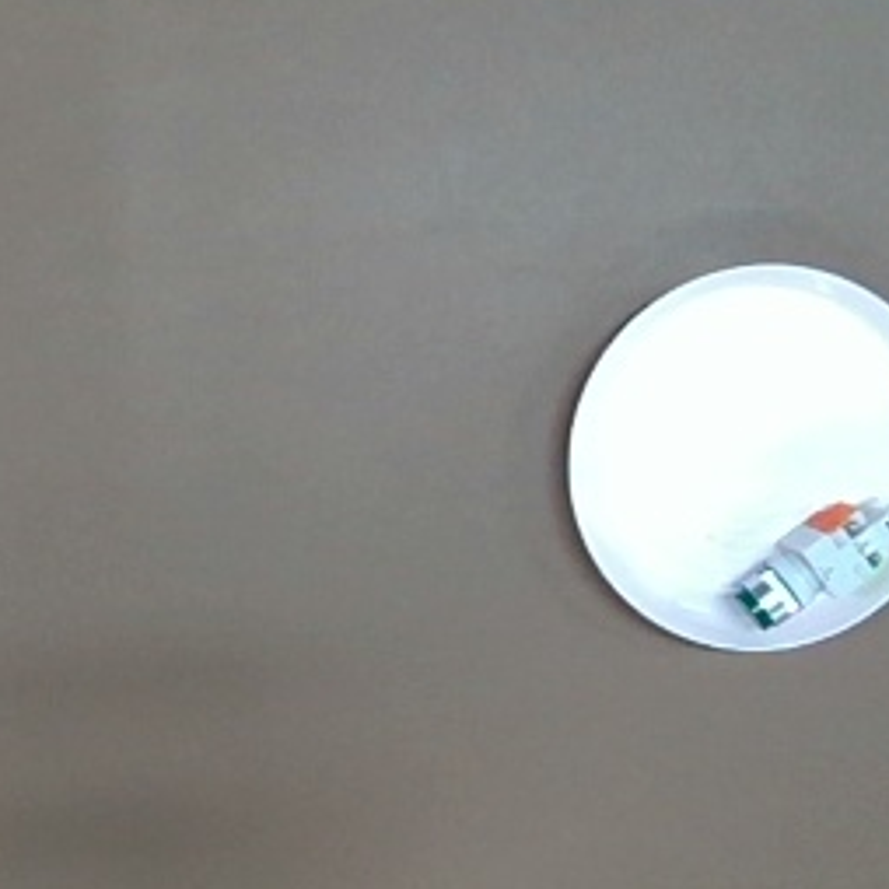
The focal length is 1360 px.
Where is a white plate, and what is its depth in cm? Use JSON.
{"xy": [771, 393], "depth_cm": 65.3}
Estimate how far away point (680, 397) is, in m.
0.66
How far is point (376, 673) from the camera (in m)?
0.69
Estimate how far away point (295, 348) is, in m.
0.67
